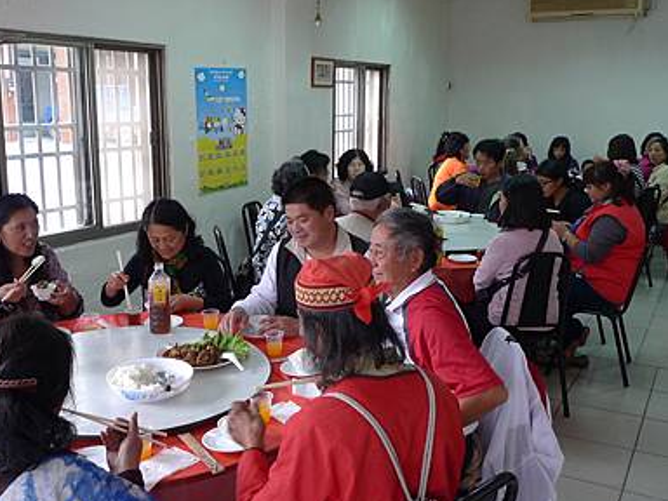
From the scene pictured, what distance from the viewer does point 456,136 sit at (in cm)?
611

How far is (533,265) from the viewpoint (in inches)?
134

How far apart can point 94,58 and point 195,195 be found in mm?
1180

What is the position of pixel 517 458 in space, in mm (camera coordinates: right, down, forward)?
(474, 540, 1881)

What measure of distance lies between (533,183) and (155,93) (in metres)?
2.43

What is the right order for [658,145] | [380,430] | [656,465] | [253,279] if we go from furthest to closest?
[658,145], [253,279], [656,465], [380,430]

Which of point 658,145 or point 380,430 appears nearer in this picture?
point 380,430

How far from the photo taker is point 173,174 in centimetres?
453

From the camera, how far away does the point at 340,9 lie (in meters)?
6.09

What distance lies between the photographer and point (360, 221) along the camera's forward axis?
12.0 feet

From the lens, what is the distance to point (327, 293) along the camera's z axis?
143 centimetres

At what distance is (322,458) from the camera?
128 centimetres

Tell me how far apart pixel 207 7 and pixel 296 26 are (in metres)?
0.98

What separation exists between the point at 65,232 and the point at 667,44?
266 inches

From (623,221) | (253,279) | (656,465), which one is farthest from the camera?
(253,279)

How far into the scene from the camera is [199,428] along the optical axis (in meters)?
1.77

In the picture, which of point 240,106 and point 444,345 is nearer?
point 444,345

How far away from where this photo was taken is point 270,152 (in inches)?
219

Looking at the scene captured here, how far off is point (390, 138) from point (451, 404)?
6055 millimetres

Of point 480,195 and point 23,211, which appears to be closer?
point 23,211

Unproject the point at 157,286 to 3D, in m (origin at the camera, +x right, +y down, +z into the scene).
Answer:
(-0.61, 0.12, 2.39)

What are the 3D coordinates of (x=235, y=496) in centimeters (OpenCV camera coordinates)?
(-23, 57, 161)

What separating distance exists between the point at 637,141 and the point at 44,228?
21.9 feet
